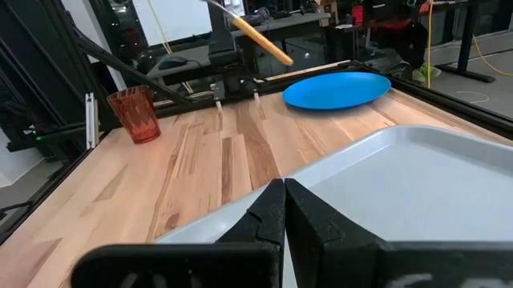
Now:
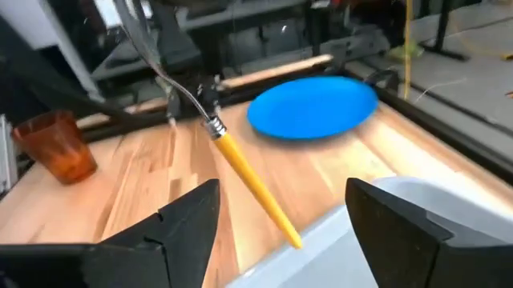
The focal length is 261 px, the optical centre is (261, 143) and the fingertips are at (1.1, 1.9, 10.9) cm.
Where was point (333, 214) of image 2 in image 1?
[352, 146]
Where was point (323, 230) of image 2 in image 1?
[343, 155]
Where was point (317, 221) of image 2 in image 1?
[336, 150]
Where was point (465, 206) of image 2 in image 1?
[455, 138]
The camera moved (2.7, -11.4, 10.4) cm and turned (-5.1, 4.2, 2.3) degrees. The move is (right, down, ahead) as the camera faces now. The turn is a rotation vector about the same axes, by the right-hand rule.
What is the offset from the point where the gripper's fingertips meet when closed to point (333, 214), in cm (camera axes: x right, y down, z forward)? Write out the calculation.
In image 1: (352, 146)
Lens distortion: small
Without the rotation = (352, 146) rotated by (5.1, -4.2, -2.3) degrees = (331, 120)
Shift in y = 120 - 214 = -94 px
Pixels from centre = 120 - 143 = -23 px
Depth = (focal length * move down - pixels from centre * move ahead) / shift = (261 * (-11.4) - (-23) * 10.4) / (-94) = (-2975.4 - (-239.2)) / (-94) = -2736.2 / (-94) = 29.1 cm
Right of the camera = (x - centre x) * depth / focal length = (333 - 261) * 29.1 / 261 = 8.0 cm
Down from the camera = (y - centre y) * depth / focal length = (214 - 143) * 29.1 / 261 = 7.9 cm
Offset = (right, down, depth) - fingertips = (8.0, 7.9, 29.1) - (1.1, 1.9, 10.9) = (6.9, 6.0, 18.2) cm
Would the fingertips close on that exact spot? no
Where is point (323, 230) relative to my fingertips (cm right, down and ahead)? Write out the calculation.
In image 1: (343, 155)
Lens distortion: small
Without the rotation = (343, 155) rotated by (5.1, -4.2, -2.3) degrees = (322, 129)
Shift in y = 129 - 230 = -101 px
Pixels from centre = 129 - 143 = -14 px
Depth = (focal length * move down - pixels from centre * move ahead) / shift = (261 * (-11.4) - (-14) * 10.4) / (-101) = (-2975.4 - (-145.6)) / (-101) = -2829.8 / (-101) = 28.0 cm
Right of the camera = (x - centre x) * depth / focal length = (323 - 261) * 28.0 / 261 = 6.7 cm
Down from the camera = (y - centre y) * depth / focal length = (230 - 143) * 28.0 / 261 = 9.3 cm
Offset = (right, down, depth) - fingertips = (6.7, 9.3, 28.0) - (1.1, 1.9, 10.9) = (5.6, 7.4, 17.1) cm
Would the fingertips close on that exact spot? no
